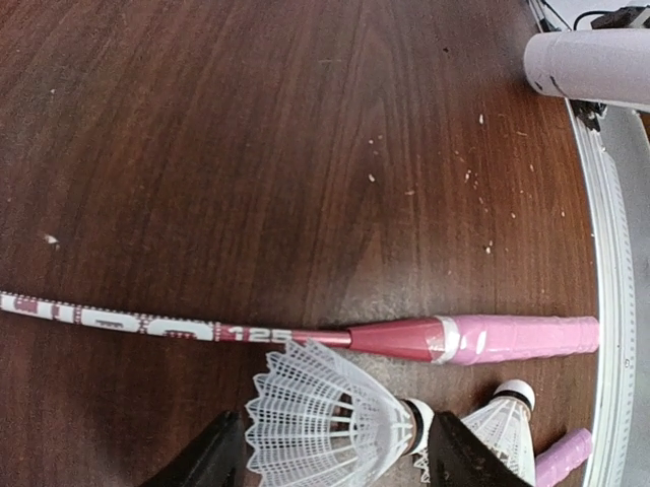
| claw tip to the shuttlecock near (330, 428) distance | 1.2 cm |
